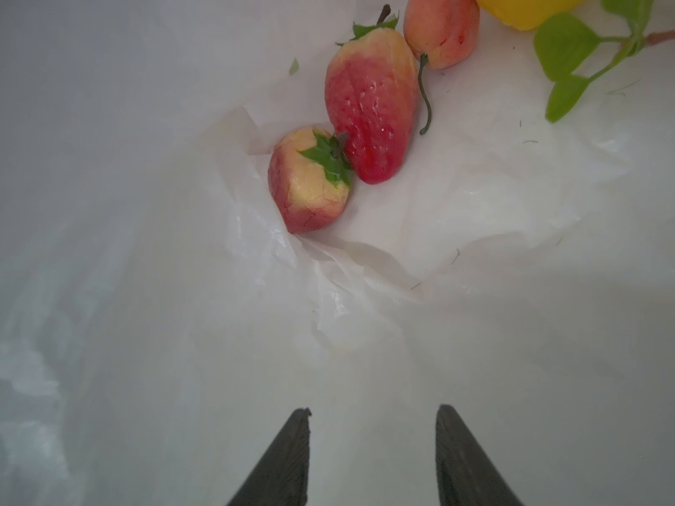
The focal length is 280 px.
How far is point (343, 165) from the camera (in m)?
0.179
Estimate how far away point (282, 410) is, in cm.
18.6
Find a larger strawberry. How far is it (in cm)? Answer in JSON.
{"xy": [370, 88], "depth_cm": 15.6}
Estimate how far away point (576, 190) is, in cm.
13.6
